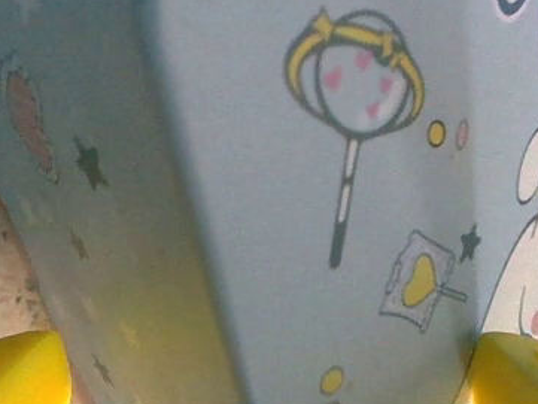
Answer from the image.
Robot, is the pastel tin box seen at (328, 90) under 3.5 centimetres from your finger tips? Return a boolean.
false
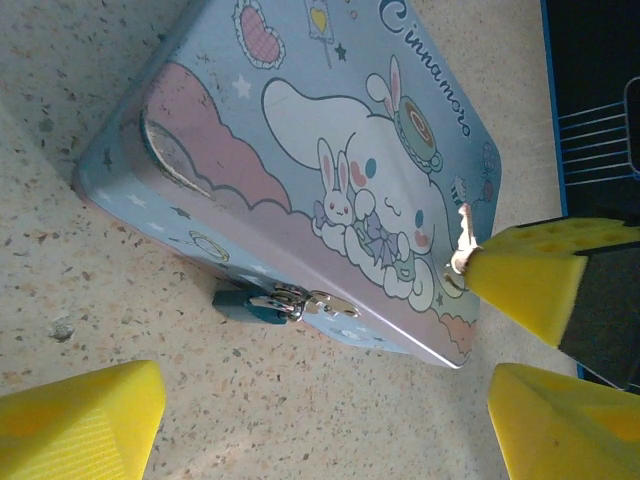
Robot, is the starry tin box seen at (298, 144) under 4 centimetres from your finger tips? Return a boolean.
false
